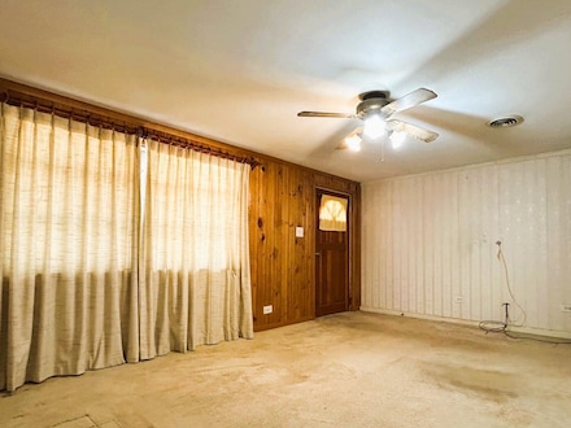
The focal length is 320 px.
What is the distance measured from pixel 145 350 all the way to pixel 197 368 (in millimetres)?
626

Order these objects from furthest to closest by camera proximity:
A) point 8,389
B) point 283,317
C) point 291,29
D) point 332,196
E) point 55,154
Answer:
point 332,196 > point 283,317 > point 55,154 > point 8,389 > point 291,29

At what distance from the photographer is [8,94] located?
2.84 m

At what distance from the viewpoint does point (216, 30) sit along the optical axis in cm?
209

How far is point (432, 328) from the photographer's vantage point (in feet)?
13.7

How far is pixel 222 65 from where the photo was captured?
245 centimetres

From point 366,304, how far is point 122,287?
4.08 meters

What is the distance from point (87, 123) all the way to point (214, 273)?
183cm

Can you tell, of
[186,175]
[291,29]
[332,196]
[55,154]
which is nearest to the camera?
[291,29]

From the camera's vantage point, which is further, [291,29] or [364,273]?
[364,273]

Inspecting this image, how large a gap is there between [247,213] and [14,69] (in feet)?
7.58

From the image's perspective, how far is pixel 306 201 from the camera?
506 centimetres

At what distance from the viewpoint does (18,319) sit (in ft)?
8.53

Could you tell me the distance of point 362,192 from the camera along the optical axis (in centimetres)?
602

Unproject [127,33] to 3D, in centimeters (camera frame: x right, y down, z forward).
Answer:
(-92, -107, 219)

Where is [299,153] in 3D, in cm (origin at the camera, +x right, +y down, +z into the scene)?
(22, -78, 439)

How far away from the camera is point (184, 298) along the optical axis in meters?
3.45

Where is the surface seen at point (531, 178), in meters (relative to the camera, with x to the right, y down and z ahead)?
(3.32, -0.47, 4.02)

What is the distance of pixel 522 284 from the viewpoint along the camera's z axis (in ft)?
12.8

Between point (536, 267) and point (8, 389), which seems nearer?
point (8, 389)

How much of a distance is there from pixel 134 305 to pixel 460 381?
2985 millimetres

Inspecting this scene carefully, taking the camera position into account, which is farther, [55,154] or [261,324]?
[261,324]

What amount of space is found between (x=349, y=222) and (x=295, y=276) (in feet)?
5.58
